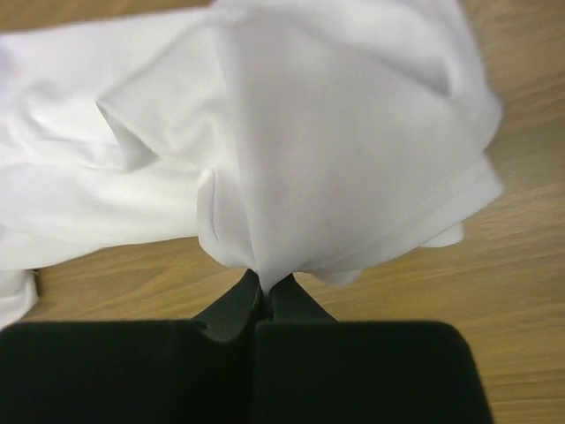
1. Which sits further from the lens, point (x=103, y=336) or point (x=158, y=223)?
Point (x=158, y=223)
2. What distance separates point (x=452, y=307) from the camera? Use centimetres. Roughly is fine.
Around 20 centimeters
3. how far away is point (x=485, y=340) from the camera in this shot
Use centimetres. Roughly is fine.
Around 21 centimeters
4. Which is at a greater distance from the camera, point (x=425, y=181) or point (x=26, y=219)?
Point (x=26, y=219)
5. Could you estimate how far point (x=423, y=283) is from the camera? Use centimetres. Roughly is fine.
Around 20 centimeters
